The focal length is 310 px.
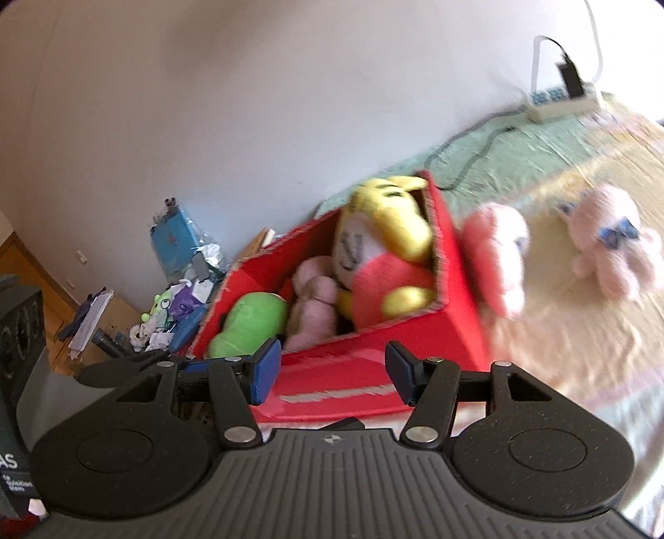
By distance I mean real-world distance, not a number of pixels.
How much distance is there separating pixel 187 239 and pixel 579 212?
3.257 ft

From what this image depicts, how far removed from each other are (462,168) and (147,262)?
125.6 centimetres

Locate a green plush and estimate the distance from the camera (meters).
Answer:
(249, 319), 0.329 meters

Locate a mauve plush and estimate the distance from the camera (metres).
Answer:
(316, 303), 0.289 metres

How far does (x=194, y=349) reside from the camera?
32.8 centimetres

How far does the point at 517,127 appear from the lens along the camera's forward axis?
48.7 centimetres

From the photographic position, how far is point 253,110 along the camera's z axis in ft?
2.199

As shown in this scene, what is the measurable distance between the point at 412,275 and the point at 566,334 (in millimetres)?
157

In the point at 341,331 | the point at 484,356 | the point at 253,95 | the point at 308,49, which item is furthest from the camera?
the point at 253,95

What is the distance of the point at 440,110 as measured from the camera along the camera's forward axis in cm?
59.1

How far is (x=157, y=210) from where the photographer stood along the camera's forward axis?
959mm

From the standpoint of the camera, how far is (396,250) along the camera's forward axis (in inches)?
8.85

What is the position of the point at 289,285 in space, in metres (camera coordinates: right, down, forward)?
(-0.062, 0.023, 0.412)

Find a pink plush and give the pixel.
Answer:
[610, 244]

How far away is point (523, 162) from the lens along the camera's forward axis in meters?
0.407

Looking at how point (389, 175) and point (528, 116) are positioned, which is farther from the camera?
point (389, 175)

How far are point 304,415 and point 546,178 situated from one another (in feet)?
1.434

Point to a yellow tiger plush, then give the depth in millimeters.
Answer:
(382, 248), 236 millimeters

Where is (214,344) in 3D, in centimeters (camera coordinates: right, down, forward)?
(-12.4, 7.8, 29.4)

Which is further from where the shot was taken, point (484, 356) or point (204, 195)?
point (204, 195)

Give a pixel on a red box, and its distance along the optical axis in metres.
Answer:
[374,344], 0.187 metres

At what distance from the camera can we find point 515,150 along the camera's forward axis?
0.442 meters

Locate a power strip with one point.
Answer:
(560, 101)
